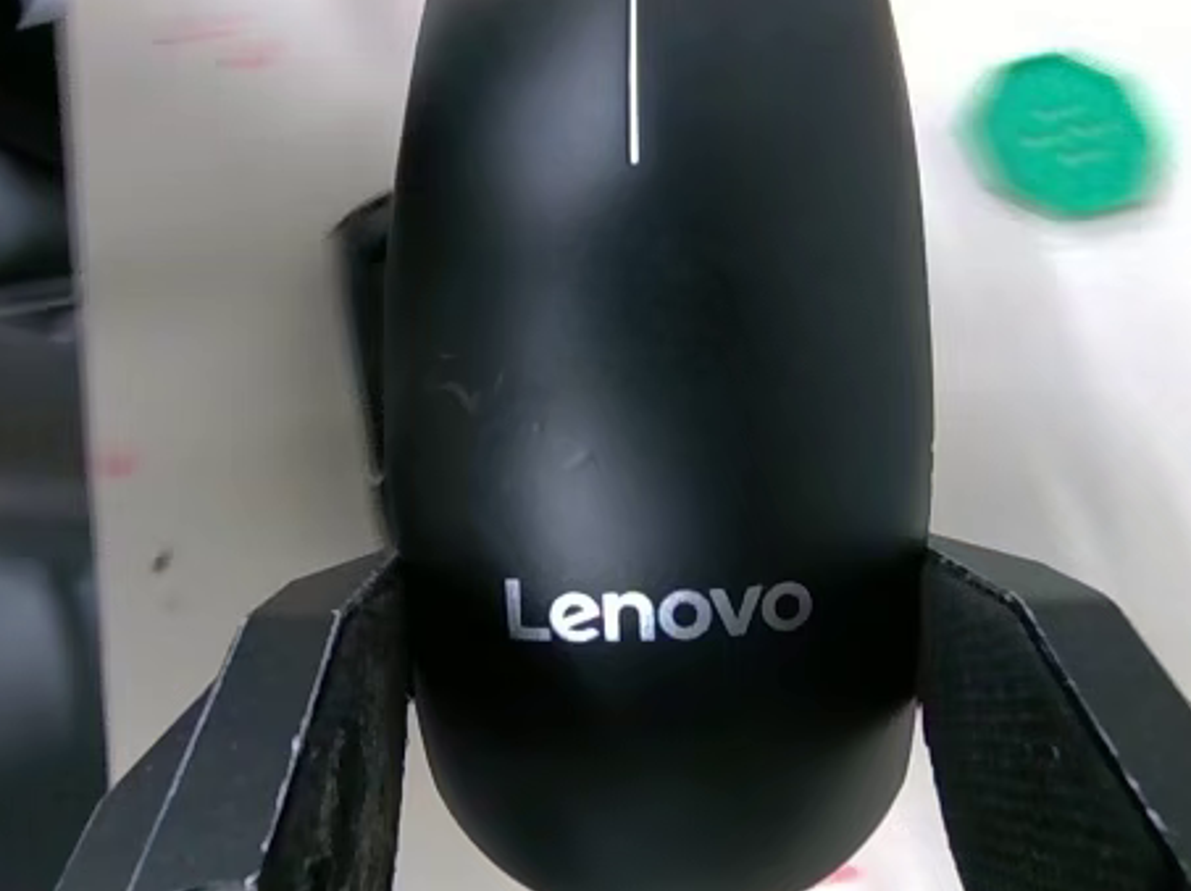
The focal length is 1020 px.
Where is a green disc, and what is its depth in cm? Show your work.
Pixel: (1063, 135)
Edges: (979, 157), (1143, 116)
Apparent span = √((1143 - 979)² + (157 - 116)²) = 169 px
True span ≈ 4.2 cm
Distance from the camera = focal length · true span / apparent span = 1020 · 4.2 / 169 = 25.3 cm
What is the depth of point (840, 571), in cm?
8.8
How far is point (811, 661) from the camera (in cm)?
8.8
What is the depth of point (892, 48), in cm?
10.4
